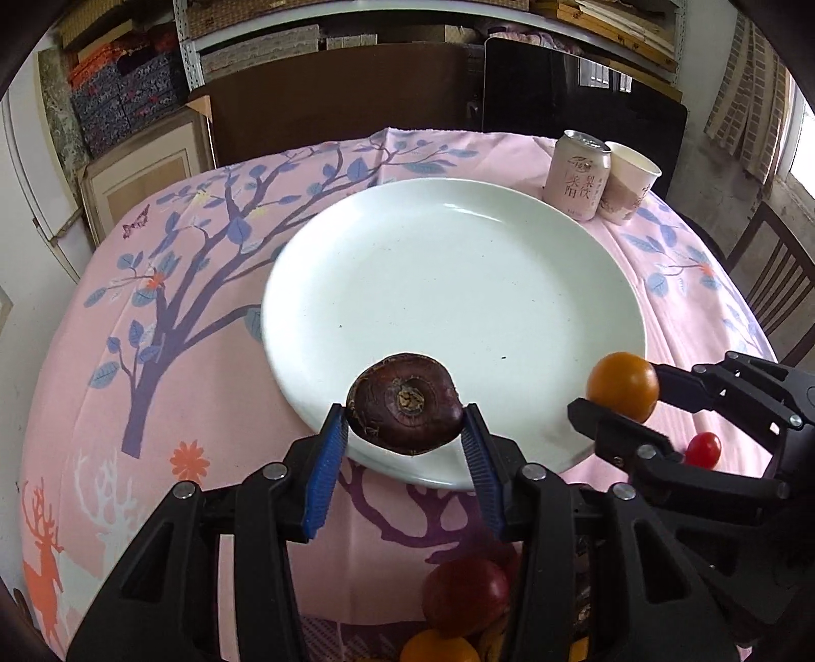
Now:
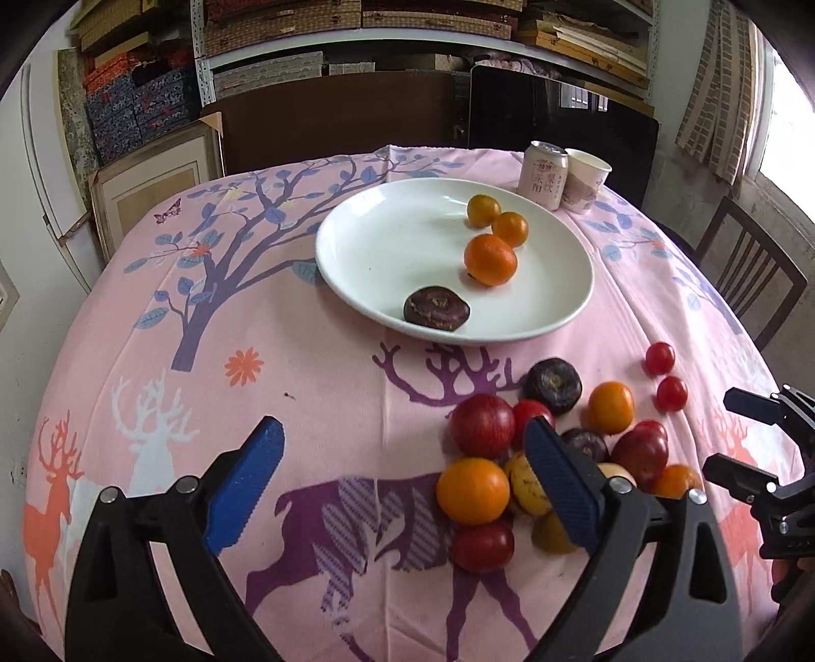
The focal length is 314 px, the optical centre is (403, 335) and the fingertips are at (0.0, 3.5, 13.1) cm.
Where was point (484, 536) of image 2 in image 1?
out of view
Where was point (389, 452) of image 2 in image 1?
[354, 595]
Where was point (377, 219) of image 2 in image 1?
[355, 243]
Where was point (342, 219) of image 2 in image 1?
[307, 245]
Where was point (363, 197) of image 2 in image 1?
[338, 212]
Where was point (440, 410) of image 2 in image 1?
[420, 552]
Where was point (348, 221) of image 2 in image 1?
[315, 248]
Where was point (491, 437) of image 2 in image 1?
[476, 612]
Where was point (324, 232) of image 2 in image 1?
[279, 268]
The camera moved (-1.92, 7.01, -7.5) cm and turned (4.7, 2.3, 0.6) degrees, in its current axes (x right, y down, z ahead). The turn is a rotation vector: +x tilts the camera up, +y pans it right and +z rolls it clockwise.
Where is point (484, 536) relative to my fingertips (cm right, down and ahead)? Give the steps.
Same point in image 1: out of view, so can't triangulate
Estimated depth: about 12.7 cm
Right of the camera: about 4.0 cm
Down from the camera: about 9.8 cm
Offset = (right, down, depth) - fingertips = (4.0, 9.8, 12.7) - (0.0, 3.5, 13.1) = (4.0, 6.3, -0.4) cm
Between the fingers? no
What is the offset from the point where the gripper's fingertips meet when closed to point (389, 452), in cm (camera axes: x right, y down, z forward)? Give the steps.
Same point in image 1: (354, 595)
Lens distortion: too large to triangulate
Estimated depth: about 17.7 cm
Right of the camera: about -0.8 cm
Down from the camera: about 7.0 cm
Offset = (right, down, depth) - fingertips = (-0.8, 7.0, 17.7) - (0.0, 3.5, 13.1) = (-0.8, 3.5, 4.6) cm
Between the fingers? no
